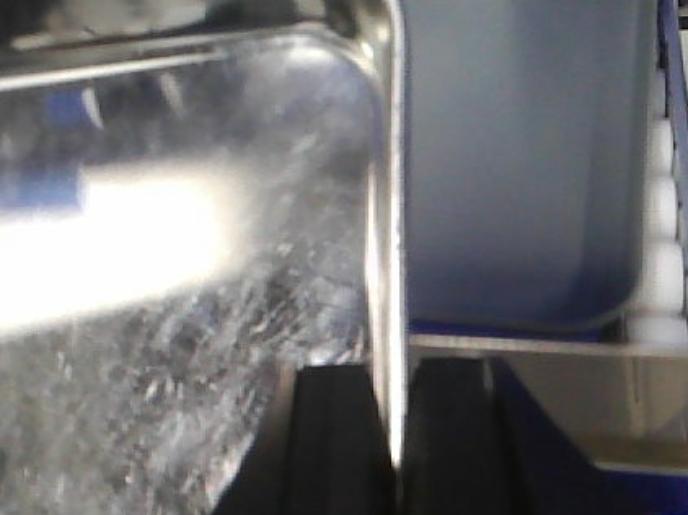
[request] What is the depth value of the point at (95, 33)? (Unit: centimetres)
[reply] That's 24.6 centimetres.
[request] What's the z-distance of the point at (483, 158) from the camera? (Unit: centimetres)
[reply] 36.3 centimetres.
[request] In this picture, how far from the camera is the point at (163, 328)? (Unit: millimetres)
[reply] 206 millimetres, roughly.
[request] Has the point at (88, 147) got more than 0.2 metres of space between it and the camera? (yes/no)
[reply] yes
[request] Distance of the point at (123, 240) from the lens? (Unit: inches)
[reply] Around 8.7 inches.
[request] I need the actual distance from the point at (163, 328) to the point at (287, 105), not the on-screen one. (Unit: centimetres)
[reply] Roughly 7.0 centimetres in a straight line.
